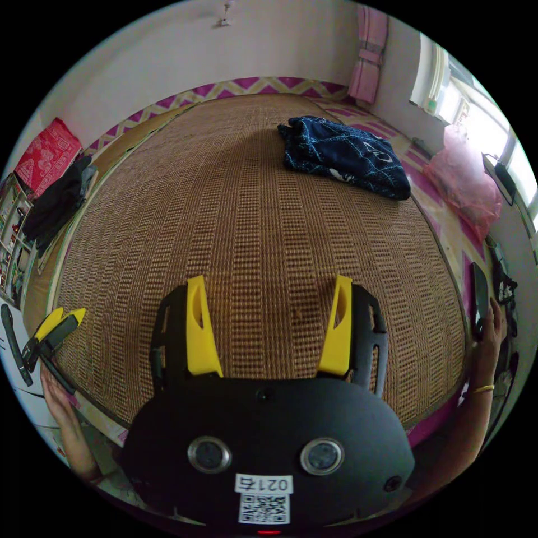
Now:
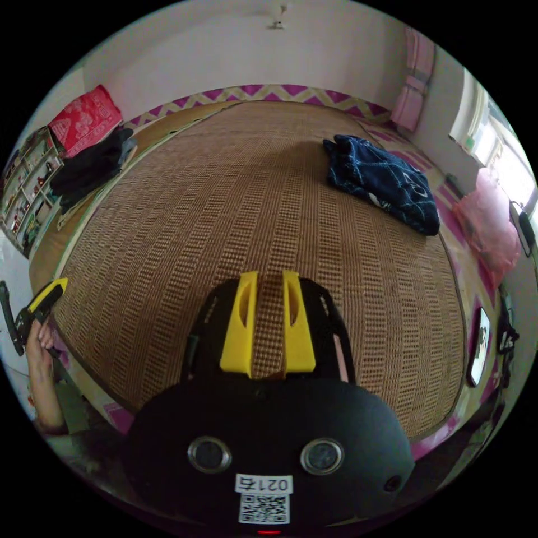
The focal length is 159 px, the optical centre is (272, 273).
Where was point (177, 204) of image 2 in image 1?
[140, 221]
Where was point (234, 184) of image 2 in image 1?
[191, 188]
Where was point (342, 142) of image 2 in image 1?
[295, 124]
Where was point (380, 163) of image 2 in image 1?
[337, 137]
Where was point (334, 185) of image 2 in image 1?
[292, 168]
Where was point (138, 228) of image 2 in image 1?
[108, 255]
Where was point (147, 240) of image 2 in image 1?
[117, 264]
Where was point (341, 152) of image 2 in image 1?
[295, 133]
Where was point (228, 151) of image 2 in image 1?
[183, 156]
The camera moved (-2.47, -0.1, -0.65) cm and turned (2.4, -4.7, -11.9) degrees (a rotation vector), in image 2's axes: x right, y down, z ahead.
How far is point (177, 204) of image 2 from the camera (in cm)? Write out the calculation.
Match in image 1: (140, 221)
Lens distortion: too large to triangulate
Estimated depth ≈ 29.2 cm
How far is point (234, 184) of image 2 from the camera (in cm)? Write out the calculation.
Match in image 1: (191, 188)
Lens distortion: too large to triangulate
Estimated depth ≈ 31.3 cm
